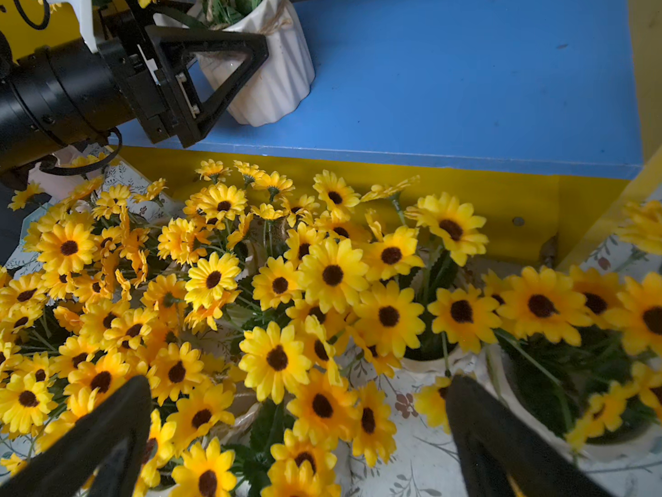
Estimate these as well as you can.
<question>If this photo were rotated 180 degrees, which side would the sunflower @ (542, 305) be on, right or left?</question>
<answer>left</answer>
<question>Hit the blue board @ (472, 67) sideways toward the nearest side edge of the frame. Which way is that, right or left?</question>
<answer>right</answer>
